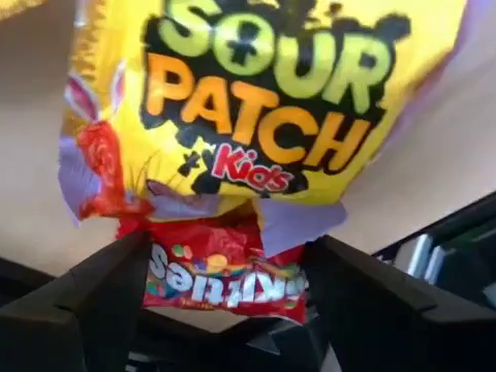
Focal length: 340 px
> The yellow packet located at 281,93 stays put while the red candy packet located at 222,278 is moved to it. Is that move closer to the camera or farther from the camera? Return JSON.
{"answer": "closer"}
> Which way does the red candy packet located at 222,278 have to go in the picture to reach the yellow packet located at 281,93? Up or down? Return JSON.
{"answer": "up"}
